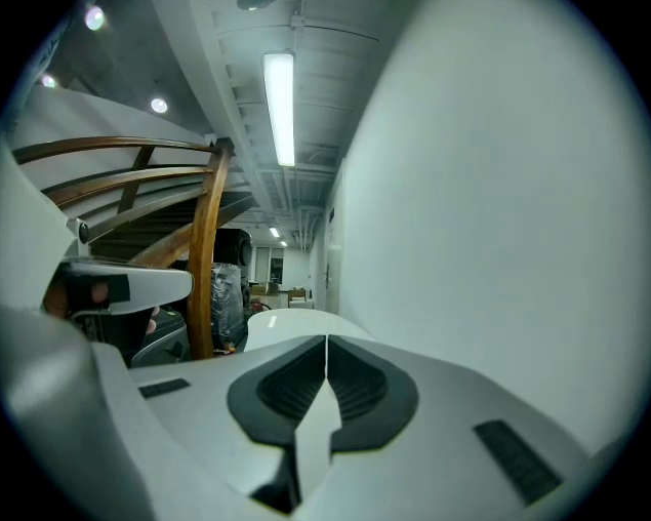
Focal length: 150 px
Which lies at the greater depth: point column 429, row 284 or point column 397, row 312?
Point column 397, row 312.

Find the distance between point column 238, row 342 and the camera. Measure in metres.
1.65 m.

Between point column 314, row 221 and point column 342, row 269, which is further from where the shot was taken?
Point column 314, row 221.

